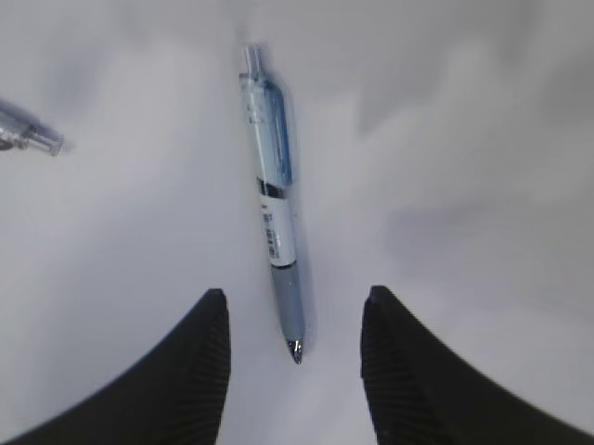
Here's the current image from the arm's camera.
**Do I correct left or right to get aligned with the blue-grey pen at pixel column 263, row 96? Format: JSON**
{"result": "left"}

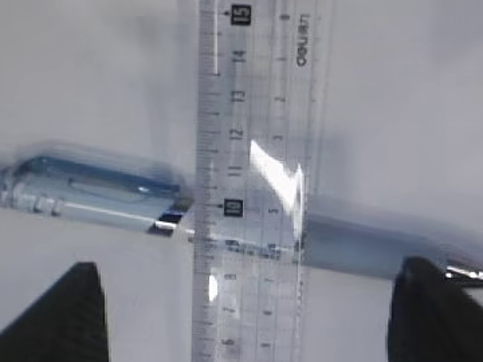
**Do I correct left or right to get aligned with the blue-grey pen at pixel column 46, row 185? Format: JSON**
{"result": "left"}

